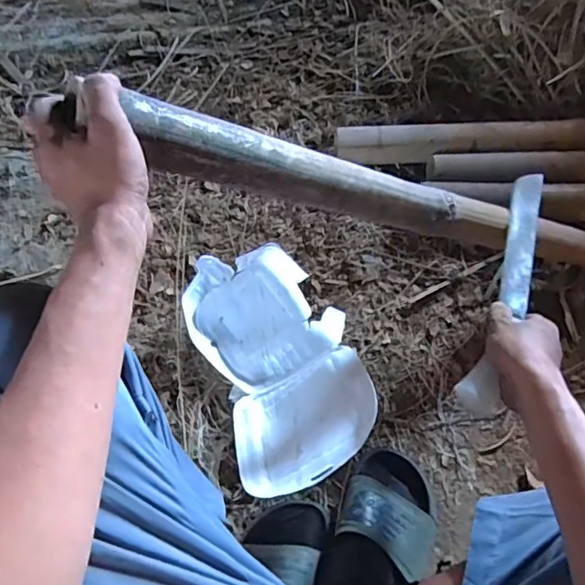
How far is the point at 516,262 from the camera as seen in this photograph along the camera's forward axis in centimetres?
67.9

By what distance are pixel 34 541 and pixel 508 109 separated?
113.4 cm

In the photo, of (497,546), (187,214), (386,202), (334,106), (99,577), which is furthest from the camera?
(334,106)

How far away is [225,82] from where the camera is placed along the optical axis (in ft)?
3.908

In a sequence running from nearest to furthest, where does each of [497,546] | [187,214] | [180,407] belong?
[497,546]
[180,407]
[187,214]

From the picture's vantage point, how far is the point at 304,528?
0.672 m

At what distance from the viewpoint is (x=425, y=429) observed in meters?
0.775

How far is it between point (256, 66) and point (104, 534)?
1.084 m

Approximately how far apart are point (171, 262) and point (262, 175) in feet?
1.491

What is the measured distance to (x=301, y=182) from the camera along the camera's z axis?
1.773 feet

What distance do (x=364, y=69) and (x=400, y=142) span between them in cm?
26.4

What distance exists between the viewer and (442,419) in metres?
0.782

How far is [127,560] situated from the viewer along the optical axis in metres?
0.371

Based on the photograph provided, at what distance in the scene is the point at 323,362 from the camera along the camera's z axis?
2.492 feet

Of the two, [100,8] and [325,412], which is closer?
[325,412]

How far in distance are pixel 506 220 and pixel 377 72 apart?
1.893ft

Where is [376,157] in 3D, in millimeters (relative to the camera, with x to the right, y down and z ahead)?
(155, -249, 1014)

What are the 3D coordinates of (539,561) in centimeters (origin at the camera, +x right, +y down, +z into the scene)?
(22.1, 24.1, 49.1)

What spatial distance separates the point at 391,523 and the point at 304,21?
1.175 m

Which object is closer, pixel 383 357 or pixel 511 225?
pixel 511 225

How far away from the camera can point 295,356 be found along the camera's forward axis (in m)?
0.806

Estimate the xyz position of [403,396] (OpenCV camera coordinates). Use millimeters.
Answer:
(161, 152, 799)

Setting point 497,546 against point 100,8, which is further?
point 100,8
